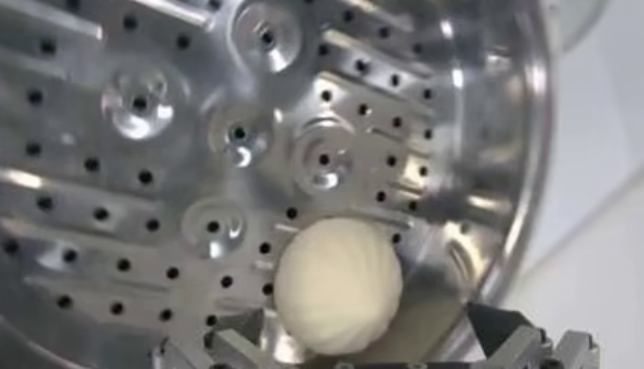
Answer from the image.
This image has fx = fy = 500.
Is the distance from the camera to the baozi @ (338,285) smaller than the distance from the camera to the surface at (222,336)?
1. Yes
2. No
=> 2.
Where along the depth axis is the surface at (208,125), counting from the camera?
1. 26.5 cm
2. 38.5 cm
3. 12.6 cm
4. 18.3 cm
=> 1.
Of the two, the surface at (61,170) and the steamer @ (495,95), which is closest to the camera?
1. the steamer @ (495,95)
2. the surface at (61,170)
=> 2.
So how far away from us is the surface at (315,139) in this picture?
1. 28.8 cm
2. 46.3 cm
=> 1.
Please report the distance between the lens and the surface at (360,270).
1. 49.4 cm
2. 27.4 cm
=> 2.
